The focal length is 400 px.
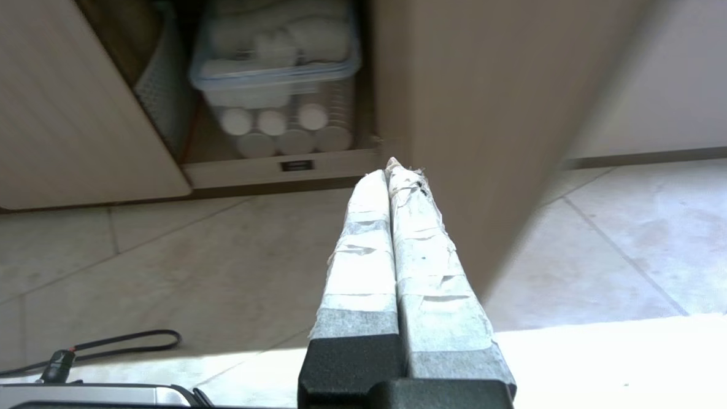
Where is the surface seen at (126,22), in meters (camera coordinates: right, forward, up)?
(-0.457, 0.739, 0.350)

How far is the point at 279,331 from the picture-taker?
72.9 centimetres

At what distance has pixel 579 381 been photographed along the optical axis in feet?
2.197

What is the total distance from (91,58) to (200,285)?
17.50 inches

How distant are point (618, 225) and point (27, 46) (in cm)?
109.5

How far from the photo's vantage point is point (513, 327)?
0.722m

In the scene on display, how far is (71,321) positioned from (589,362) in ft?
3.171

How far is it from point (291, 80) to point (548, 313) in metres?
0.631

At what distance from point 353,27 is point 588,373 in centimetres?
75.5

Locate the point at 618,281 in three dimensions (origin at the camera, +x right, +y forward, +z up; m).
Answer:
(0.499, 0.770, -0.151)

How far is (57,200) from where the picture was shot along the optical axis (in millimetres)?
831

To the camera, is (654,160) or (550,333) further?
(654,160)

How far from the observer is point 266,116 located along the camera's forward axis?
2.525 ft

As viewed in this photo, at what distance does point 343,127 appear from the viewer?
80.5 cm

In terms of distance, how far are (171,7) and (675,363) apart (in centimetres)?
121.6

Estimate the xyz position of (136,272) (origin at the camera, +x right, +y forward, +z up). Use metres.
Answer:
(-0.472, 0.806, -0.142)

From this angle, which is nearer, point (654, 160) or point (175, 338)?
point (175, 338)

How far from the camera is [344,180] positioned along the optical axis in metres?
0.905

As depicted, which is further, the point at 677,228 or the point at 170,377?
the point at 677,228

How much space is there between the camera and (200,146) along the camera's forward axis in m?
0.910

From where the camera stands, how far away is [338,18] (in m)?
0.795
